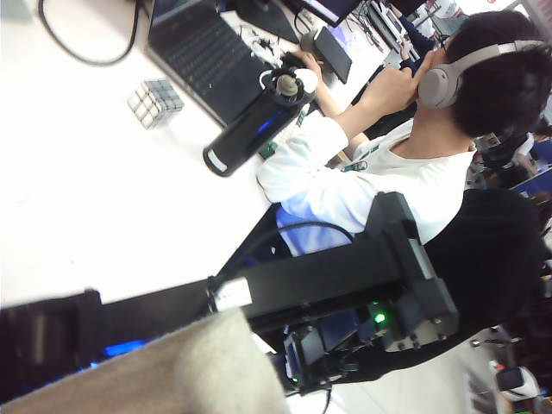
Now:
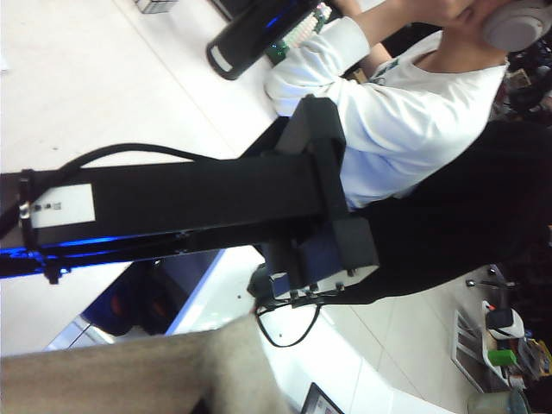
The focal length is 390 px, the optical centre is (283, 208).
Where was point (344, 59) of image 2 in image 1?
[327, 151]
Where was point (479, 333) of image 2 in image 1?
[491, 396]
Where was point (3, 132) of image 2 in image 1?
[25, 252]
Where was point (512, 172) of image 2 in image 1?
[494, 238]
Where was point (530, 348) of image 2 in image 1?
[549, 407]
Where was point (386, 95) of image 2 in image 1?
[367, 181]
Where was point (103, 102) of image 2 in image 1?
[115, 212]
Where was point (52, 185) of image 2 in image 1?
moved
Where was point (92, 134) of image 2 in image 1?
[105, 244]
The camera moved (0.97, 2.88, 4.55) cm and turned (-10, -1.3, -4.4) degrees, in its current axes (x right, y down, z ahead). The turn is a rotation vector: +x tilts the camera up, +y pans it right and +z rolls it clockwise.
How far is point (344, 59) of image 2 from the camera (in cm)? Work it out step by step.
Match in image 1: (327, 151)
Lens distortion: small
With the camera's turn undone = (327, 151) rotated by (10, 1.3, 4.4) degrees = (345, 83)
Parallax in y = 83 - 59 = 24 px
Pixels from centre = 83 - 208 = -125 px
Depth = (focal length * move down - pixels from centre * move ahead) / parallax = (390 * 2.88 - (-125) * 4.55) / 24 = (1123.2 - (-568.75)) / 24 = 1691.95 / 24 = 70.5 cm
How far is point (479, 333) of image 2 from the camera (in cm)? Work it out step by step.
Match in image 1: (491, 396)
Lens distortion: small
With the camera's turn undone = (491, 396) rotated by (10, 1.3, 4.4) degrees = (476, 334)
Parallax in x = 476 - 479 = -3 px, too small to triangulate
Depth by eye ~ 317.6 cm
